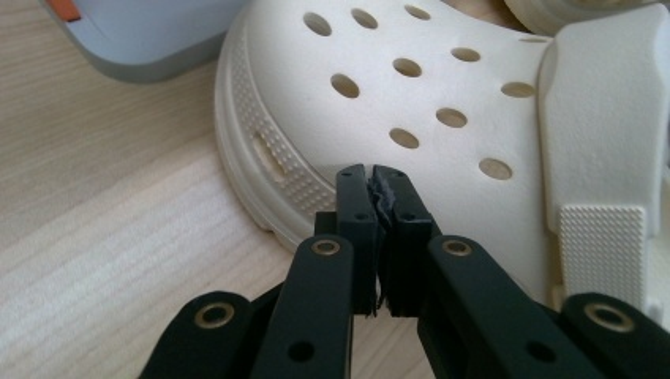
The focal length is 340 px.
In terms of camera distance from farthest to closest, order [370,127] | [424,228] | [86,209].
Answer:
[86,209]
[370,127]
[424,228]

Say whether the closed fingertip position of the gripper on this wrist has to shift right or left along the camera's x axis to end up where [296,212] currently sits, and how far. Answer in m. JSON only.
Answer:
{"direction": "left", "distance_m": 0.023}

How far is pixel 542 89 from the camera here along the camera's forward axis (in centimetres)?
10.6

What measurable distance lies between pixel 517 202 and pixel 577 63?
4.8 centimetres

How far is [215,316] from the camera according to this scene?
0.060 m

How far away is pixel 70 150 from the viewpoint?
0.131m

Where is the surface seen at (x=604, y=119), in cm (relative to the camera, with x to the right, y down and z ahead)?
(7.5, -1.9, 9.4)

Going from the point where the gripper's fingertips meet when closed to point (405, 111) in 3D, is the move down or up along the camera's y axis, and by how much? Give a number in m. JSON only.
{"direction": "up", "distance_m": 0.029}

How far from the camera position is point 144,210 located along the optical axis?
13.1cm

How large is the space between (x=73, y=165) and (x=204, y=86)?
0.203 ft

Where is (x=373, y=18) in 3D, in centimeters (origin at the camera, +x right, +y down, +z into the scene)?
(1.3, -5.6, 11.3)

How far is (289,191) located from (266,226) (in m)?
0.038

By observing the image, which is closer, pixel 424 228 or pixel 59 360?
pixel 424 228

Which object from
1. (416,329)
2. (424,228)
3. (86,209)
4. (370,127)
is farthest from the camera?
(416,329)

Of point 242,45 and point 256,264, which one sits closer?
point 242,45

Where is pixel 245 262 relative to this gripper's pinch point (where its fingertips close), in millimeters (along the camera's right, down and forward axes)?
(-45, 23, 23)

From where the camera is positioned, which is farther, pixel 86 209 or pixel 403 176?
pixel 86 209

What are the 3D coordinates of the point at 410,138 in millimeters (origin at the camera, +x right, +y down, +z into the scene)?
(22, -15, 99)

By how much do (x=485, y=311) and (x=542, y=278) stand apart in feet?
0.153

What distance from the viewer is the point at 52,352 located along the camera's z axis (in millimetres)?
108

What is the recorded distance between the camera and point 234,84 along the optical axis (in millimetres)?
117

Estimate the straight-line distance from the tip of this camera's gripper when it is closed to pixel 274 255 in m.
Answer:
0.049

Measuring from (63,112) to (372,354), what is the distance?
0.514 ft

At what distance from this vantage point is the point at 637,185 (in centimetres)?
8.9

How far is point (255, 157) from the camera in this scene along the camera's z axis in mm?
107

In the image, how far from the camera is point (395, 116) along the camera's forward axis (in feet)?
0.327

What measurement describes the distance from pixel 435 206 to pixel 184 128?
0.111 metres
